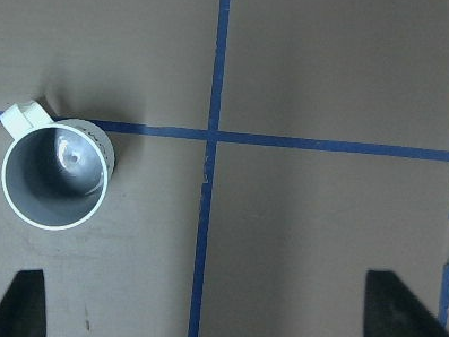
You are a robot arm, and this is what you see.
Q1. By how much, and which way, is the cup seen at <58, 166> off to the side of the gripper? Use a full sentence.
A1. The TCP must translate sideways to align with the cup seen at <58, 166>, by 11.2 cm to the left.

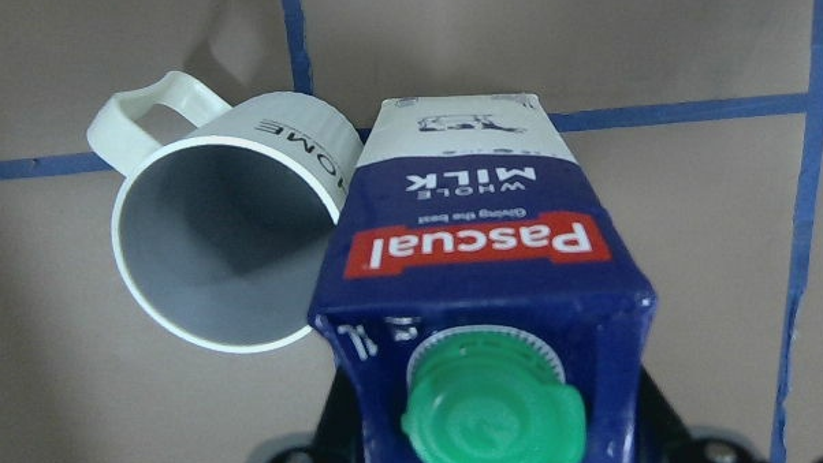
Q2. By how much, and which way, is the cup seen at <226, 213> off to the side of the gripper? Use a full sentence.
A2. The TCP must translate sideways to align with the cup seen at <226, 213>, by 11.4 cm to the left.

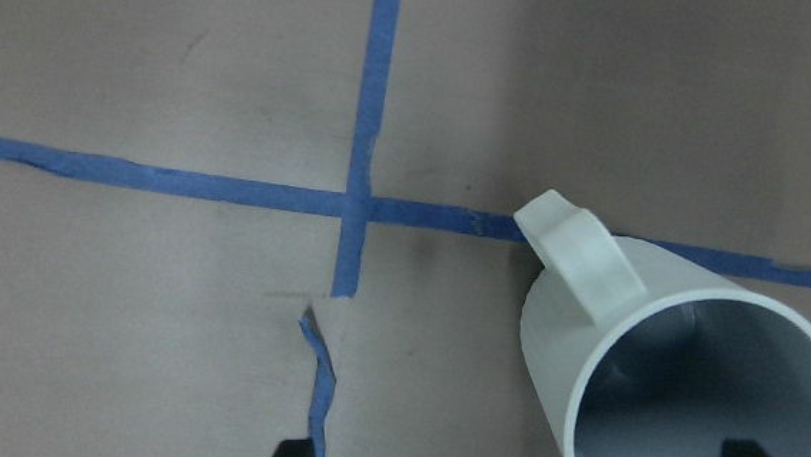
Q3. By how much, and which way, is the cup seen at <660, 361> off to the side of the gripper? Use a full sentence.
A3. The TCP must translate sideways to align with the cup seen at <660, 361>, by 6.9 cm to the right.

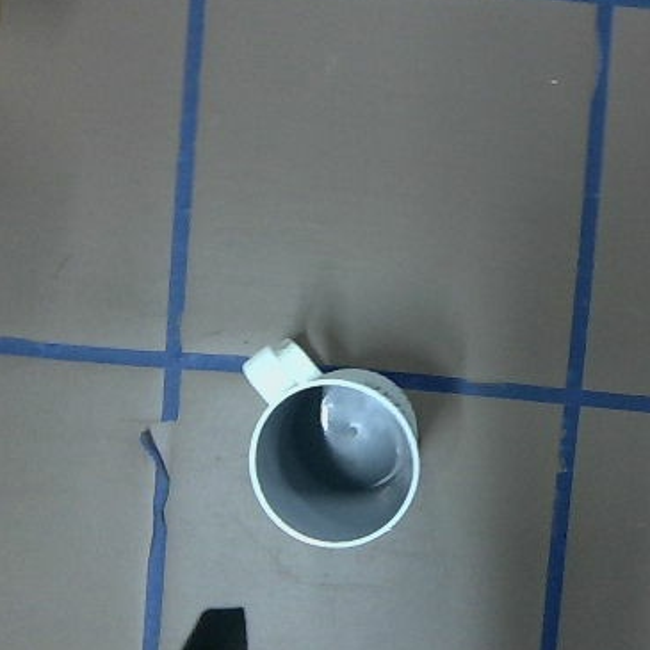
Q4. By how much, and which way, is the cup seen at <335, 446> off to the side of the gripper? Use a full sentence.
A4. The TCP must translate sideways to align with the cup seen at <335, 446>, by 7.1 cm to the left.

